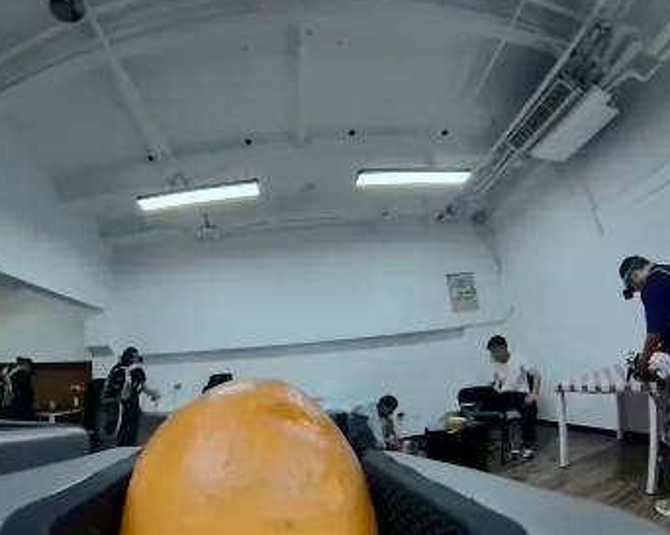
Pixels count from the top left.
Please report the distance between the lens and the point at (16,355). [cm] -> 315.3 centimeters
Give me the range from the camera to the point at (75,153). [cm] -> 245.5 centimeters
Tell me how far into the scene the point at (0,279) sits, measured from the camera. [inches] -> 74.5 inches
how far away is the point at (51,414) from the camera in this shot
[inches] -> 101.9 inches
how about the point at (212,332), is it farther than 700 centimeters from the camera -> No
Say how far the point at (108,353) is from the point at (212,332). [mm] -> 1744 millimeters
